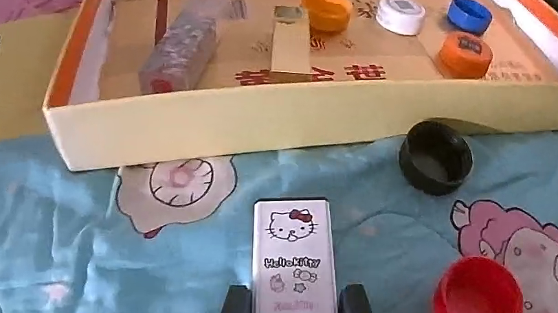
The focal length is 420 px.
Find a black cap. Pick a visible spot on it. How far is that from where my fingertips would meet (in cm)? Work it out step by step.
Where the fingertips would meet: pixel (297, 299), depth ≈ 13.1 cm
Black cap: pixel (436, 158), depth ≈ 16.5 cm
Forward = object depth − fingertip depth = 16.5 − 13.1 = 3.4 cm
Right of the fingertips ≈ 5.6 cm
Down from the fingertips ≈ -4.7 cm
Total distance = √(forward² + right² + down²) = √(3.4² + 5.6² + (-4.7)²) = 8.1 cm
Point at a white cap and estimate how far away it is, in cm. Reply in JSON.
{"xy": [401, 14], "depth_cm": 22.6}
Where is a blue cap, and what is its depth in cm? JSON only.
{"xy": [470, 14], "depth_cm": 25.8}
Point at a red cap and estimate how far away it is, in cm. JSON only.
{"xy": [477, 298], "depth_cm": 13.0}
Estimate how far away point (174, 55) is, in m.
0.169
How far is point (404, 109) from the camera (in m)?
0.163
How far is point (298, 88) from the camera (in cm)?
14.4
